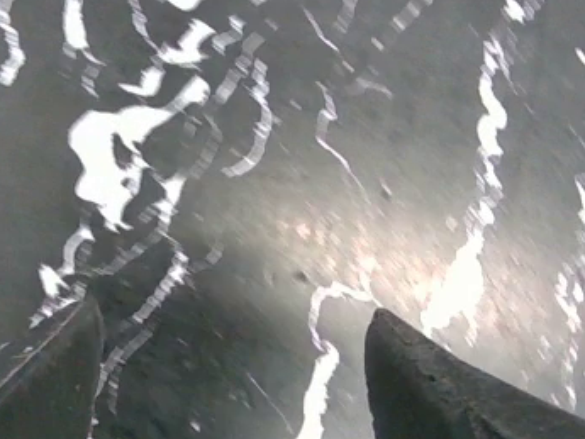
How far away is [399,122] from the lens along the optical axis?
0.230 meters

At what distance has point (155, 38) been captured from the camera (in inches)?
8.86

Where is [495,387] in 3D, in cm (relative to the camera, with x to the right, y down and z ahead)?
(2.9, 2.4, 9.7)

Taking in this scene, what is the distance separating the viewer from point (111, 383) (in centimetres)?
21.5

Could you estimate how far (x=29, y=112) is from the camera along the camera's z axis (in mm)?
219

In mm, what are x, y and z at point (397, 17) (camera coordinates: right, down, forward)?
(36, -69, 233)

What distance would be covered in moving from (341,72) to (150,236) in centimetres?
8.5

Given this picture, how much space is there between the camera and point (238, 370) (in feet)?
0.717

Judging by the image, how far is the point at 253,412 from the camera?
21.8cm

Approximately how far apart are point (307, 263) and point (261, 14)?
0.086m

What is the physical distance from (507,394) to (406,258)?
13.2 cm

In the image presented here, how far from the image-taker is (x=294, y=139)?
0.743 feet

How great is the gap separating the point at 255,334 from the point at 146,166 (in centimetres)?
6.7

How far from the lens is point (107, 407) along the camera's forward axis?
21.4 centimetres

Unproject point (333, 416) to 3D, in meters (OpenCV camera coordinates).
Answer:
(0.013, 0.065, 0.220)

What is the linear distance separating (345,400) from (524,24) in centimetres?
14.2

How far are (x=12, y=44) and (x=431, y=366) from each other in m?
0.183

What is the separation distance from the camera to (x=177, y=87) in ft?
0.736
